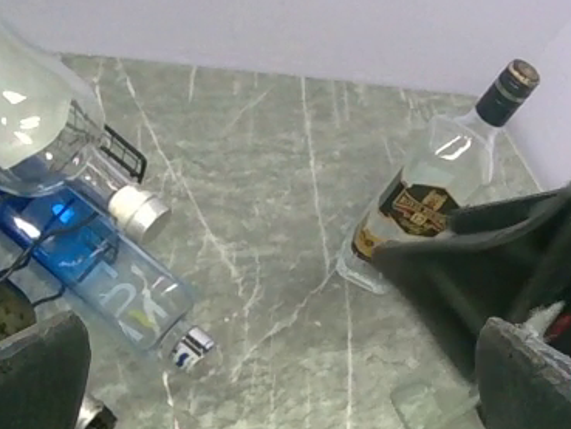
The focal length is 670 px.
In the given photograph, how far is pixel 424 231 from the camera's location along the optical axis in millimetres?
616

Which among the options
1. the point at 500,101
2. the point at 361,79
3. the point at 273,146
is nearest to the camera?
the point at 500,101

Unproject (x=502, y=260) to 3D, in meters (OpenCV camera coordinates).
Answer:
(0.085, 0.018, 0.258)

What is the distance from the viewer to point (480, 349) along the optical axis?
0.14 meters

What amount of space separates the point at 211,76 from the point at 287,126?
0.357 ft

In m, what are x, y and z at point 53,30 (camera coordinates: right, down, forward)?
(-0.245, -0.195, 0.724)

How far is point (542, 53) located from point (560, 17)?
2.49 inches

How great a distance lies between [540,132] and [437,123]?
504mm

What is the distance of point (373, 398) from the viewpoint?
617 mm

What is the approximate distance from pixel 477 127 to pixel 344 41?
354mm

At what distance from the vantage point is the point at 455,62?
3.156 feet

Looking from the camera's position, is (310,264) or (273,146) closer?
(310,264)

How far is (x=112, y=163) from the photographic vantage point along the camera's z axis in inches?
17.96

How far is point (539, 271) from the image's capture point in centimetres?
24.4

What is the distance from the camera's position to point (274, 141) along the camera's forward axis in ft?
2.58

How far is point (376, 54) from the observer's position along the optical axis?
35.54 inches

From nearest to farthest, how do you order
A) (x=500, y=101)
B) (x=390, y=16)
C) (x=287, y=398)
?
(x=500, y=101), (x=287, y=398), (x=390, y=16)

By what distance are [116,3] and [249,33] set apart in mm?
161

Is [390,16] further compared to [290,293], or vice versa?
[390,16]

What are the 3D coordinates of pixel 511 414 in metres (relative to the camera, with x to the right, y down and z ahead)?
(0.042, 0.037, 0.120)

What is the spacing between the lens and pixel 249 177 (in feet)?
2.41

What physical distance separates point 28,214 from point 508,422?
0.46m

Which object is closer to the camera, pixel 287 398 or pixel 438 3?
pixel 287 398
